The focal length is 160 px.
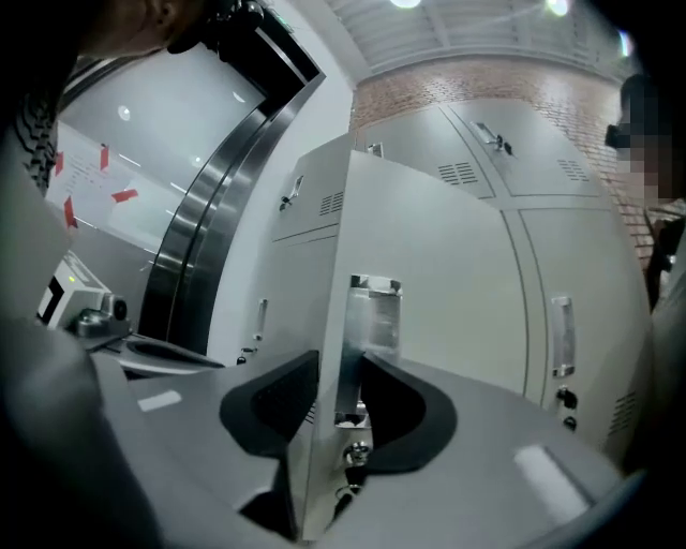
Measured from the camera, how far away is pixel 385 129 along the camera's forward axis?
0.403m

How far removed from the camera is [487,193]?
0.687 ft

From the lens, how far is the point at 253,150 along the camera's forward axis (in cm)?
44.4

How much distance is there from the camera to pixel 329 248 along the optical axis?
340 mm

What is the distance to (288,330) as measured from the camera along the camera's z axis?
12.55 inches

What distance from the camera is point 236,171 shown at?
0.402 metres

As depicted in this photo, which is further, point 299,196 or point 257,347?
point 299,196

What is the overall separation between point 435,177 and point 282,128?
0.695 m

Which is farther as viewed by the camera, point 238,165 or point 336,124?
point 336,124

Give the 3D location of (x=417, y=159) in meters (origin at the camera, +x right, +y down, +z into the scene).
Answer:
(0.168, -0.256, 0.306)

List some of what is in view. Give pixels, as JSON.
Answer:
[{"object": "metal handle", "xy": [369, 312]}, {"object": "keyed lock", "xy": [353, 456]}]

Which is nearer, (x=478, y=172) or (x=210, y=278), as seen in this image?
(x=478, y=172)

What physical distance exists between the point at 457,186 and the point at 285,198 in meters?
0.455

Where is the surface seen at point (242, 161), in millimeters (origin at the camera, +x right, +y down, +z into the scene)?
(-327, -358, 414)

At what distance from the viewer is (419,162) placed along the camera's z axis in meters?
0.301

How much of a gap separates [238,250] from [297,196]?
248 mm

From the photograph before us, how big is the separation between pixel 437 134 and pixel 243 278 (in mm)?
656

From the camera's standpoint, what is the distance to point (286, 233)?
0.442 meters
